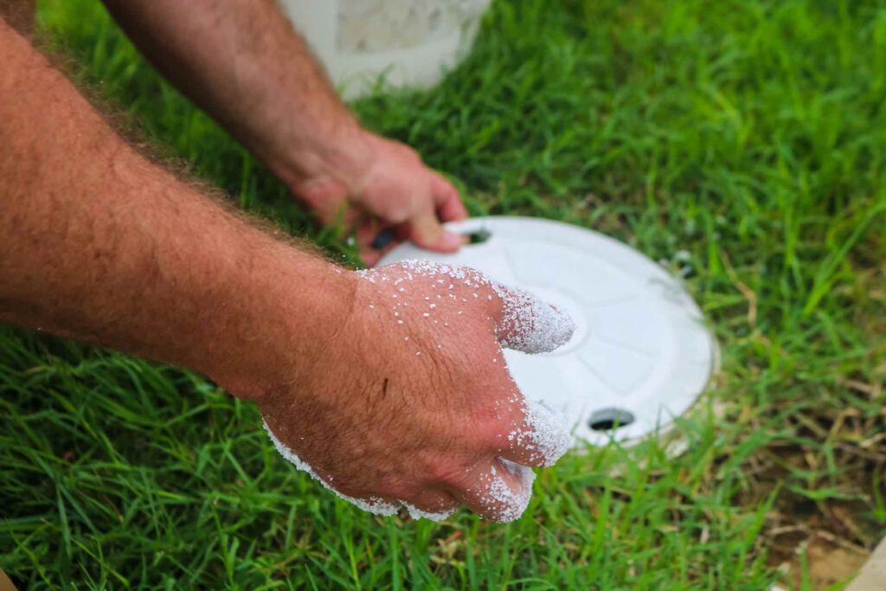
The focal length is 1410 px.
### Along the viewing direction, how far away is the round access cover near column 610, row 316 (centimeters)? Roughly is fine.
98cm

